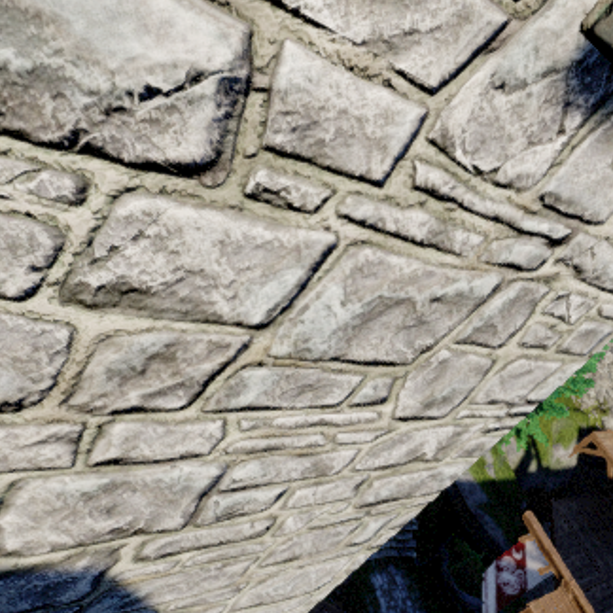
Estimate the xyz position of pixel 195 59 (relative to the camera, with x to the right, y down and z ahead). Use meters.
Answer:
(-0.22, -0.50, 1.29)

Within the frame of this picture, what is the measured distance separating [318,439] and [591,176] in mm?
1637

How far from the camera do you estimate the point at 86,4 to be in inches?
45.4

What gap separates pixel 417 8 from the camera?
4.48ft

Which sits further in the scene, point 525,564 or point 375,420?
point 525,564

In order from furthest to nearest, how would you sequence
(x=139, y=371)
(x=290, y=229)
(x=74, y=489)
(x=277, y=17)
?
(x=74, y=489)
(x=139, y=371)
(x=290, y=229)
(x=277, y=17)

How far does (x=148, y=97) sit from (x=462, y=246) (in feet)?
3.96

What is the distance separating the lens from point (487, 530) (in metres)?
26.5

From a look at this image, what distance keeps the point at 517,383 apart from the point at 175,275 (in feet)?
7.41

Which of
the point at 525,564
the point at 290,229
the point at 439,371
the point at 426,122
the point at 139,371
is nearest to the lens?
the point at 426,122

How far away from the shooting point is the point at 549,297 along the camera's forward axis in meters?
2.67

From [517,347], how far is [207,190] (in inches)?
77.3

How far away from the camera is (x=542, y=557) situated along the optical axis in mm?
14842

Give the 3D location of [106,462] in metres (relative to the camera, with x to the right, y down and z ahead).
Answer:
(-0.69, 0.56, 2.29)

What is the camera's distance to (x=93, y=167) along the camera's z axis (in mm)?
1398

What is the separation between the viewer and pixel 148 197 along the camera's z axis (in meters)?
1.50

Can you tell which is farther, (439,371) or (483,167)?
(439,371)

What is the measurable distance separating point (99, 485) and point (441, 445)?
1.95 meters

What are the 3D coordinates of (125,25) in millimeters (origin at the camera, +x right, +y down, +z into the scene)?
(-326, -523, 1200)

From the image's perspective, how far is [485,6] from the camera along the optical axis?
4.66 feet

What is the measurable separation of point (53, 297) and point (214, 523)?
1.79 metres

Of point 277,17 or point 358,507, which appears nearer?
point 277,17

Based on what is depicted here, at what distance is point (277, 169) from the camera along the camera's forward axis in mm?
1571
